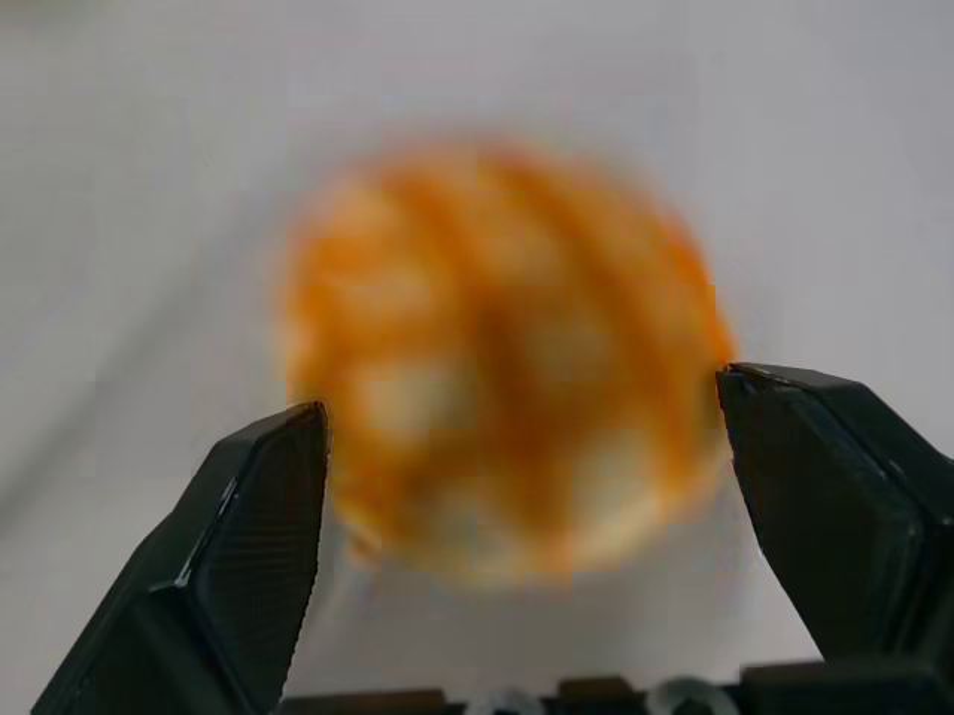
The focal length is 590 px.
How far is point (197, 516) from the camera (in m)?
0.065
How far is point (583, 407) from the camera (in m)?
0.094
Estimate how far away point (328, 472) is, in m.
0.098
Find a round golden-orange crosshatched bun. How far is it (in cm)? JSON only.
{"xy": [501, 350], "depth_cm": 9.5}
